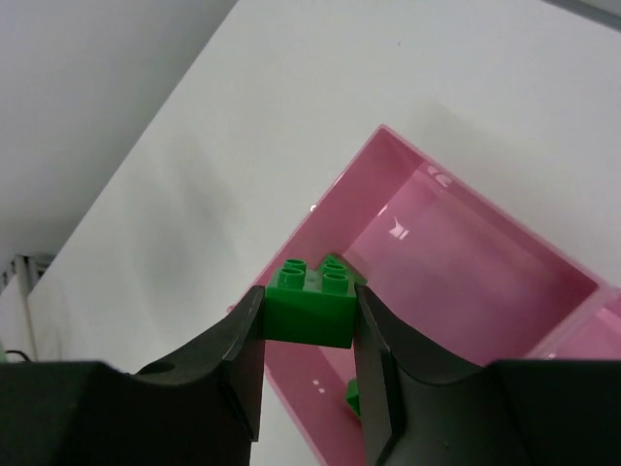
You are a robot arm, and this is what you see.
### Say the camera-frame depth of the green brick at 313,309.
12.7 cm

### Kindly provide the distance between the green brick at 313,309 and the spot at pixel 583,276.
12.9 cm

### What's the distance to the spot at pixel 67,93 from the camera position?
53.2 cm

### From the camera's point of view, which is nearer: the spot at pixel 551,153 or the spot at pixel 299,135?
the spot at pixel 551,153

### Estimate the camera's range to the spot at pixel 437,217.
27.9 cm

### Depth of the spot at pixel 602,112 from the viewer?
24.0 cm

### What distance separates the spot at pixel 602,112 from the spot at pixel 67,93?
62.1 cm

